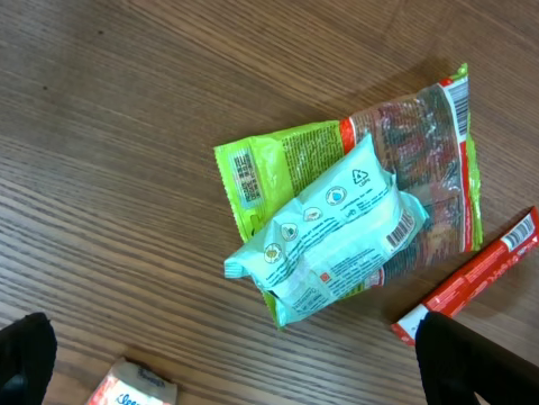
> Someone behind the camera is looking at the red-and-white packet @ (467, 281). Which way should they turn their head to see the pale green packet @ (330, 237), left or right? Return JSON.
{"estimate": "left"}
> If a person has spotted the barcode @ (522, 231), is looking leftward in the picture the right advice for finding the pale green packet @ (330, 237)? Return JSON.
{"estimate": "yes"}
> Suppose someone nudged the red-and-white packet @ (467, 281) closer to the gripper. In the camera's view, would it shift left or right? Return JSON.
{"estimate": "left"}
